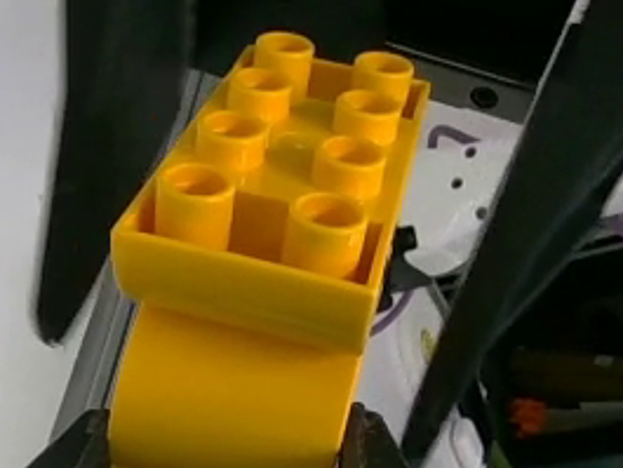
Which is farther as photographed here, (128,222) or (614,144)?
(614,144)

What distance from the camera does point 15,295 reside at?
44.5cm

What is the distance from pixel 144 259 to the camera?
11.0cm

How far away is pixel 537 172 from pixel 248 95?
0.162ft

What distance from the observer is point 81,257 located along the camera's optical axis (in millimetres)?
162

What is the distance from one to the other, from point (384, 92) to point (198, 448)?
57mm

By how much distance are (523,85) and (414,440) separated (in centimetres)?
7.8

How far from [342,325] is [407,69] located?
0.047m

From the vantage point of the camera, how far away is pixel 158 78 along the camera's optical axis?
0.178m

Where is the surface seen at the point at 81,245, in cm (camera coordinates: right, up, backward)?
(-4.1, -0.2, -16.1)

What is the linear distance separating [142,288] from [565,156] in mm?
71

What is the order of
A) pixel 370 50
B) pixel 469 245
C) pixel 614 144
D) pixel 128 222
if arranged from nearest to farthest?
pixel 128 222 → pixel 614 144 → pixel 370 50 → pixel 469 245

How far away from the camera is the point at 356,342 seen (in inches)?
4.53

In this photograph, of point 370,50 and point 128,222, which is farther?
point 370,50

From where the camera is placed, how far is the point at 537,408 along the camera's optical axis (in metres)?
4.274

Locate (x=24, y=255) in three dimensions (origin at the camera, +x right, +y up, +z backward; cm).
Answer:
(-14.6, -1.1, -46.1)

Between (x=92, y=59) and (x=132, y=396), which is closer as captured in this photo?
(x=132, y=396)

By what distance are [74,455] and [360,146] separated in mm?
55

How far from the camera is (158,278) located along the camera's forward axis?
0.370 feet

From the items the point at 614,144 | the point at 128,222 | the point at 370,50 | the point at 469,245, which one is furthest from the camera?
the point at 469,245

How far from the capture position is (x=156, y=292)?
0.115m

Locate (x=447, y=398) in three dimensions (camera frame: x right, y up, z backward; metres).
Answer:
(0.023, -0.028, -0.157)

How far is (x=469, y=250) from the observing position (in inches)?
21.22
